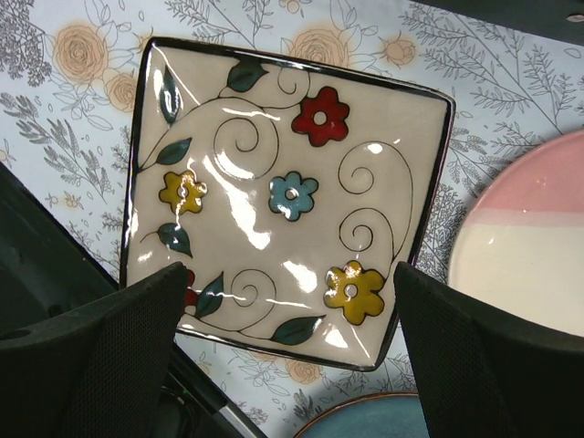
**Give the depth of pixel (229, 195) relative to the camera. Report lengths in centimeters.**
26.3

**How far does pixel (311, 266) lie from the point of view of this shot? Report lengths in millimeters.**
270

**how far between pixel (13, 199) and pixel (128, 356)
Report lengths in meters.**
0.270

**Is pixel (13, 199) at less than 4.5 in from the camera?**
no

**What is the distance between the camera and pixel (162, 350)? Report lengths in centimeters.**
12.0

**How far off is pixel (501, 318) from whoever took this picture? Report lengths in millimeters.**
86

